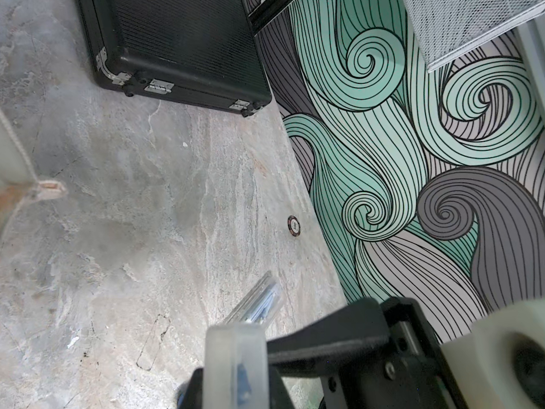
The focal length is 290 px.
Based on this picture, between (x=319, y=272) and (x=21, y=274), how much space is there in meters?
0.509

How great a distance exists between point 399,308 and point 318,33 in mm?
642

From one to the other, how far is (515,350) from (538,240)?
0.592 m

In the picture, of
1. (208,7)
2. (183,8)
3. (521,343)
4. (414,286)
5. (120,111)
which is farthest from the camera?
(414,286)

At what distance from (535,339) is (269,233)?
1.424 ft

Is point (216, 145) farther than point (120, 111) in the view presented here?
Yes

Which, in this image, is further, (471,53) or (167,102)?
(471,53)

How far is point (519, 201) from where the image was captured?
563 millimetres

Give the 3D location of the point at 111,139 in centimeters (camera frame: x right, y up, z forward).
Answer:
(-19.2, 7.2, 32.5)

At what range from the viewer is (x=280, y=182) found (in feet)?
1.954

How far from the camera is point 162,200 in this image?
360 mm

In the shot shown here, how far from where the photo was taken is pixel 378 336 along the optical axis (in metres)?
0.142

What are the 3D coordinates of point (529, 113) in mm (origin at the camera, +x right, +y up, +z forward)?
(411, 137, 532)

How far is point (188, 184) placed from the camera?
0.402 meters

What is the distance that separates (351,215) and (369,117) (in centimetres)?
20.9

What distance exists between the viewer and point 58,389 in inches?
8.77

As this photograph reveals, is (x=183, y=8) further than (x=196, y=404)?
Yes

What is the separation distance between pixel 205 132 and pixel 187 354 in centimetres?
30.4

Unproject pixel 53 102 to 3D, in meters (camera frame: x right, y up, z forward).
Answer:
(-0.234, 0.102, 0.283)

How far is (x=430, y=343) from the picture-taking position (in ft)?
0.480

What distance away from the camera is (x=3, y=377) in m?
0.197

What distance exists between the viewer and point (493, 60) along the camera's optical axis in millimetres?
538

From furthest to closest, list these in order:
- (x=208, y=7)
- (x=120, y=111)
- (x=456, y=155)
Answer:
1. (x=456, y=155)
2. (x=208, y=7)
3. (x=120, y=111)
